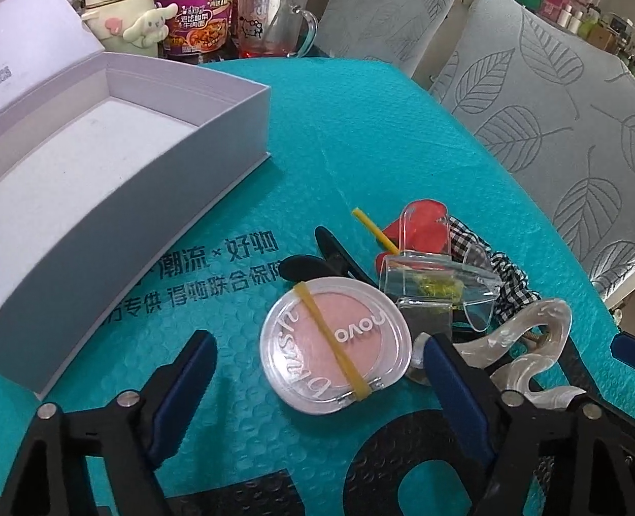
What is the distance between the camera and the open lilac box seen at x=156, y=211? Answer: 0.139 m
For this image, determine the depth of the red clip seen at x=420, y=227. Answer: 0.157 m
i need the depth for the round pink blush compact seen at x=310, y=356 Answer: 0.104 m
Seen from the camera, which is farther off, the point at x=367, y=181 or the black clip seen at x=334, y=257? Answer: the point at x=367, y=181
